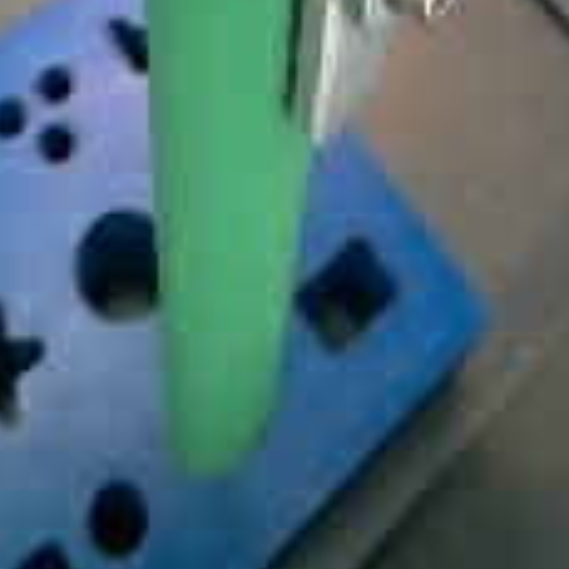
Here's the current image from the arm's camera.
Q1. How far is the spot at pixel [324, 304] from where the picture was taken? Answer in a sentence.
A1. The spot at pixel [324, 304] has a depth from the camera of 390 mm.

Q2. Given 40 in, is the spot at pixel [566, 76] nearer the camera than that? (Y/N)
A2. Y

